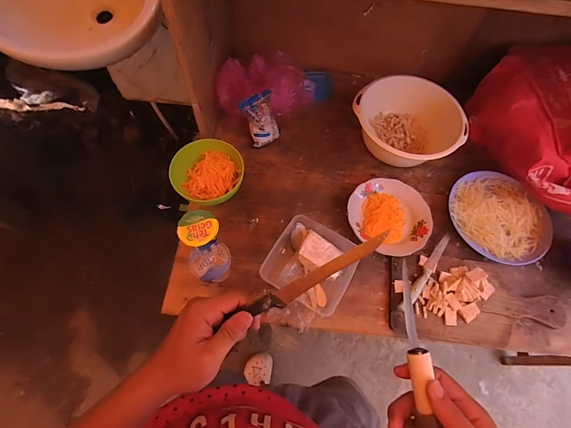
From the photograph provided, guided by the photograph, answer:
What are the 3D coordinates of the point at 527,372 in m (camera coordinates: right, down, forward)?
(0.989, 0.648, 1.254)

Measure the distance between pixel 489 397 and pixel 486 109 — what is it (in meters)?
1.124

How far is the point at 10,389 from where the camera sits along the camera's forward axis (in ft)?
3.813

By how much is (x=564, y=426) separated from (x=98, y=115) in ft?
8.075

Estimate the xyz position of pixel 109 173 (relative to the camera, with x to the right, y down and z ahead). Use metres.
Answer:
(-0.916, -0.209, 1.603)

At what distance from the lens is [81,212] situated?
1.585m

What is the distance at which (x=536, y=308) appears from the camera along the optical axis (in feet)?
1.982

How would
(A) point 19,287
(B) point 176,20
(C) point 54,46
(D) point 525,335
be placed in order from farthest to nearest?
(A) point 19,287 → (C) point 54,46 → (D) point 525,335 → (B) point 176,20

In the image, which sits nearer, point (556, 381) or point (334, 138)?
point (334, 138)

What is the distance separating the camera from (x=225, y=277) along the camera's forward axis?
61.6 cm

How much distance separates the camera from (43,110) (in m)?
1.546

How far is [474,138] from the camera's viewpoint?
75.5 cm

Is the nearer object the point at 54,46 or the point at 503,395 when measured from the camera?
the point at 54,46

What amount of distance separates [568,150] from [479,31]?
335 mm

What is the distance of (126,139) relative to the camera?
1.582m

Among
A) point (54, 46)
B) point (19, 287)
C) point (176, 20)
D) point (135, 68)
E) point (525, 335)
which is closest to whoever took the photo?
point (176, 20)

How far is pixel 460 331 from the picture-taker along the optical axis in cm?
58.3

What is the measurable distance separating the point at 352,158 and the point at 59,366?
4.616 ft

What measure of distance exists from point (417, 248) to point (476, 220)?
154 mm

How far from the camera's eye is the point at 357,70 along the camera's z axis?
2.891ft

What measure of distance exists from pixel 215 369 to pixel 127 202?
58.72 inches

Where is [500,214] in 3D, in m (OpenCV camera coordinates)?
(0.477, 0.001, 0.682)

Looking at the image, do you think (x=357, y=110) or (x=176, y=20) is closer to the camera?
(x=176, y=20)
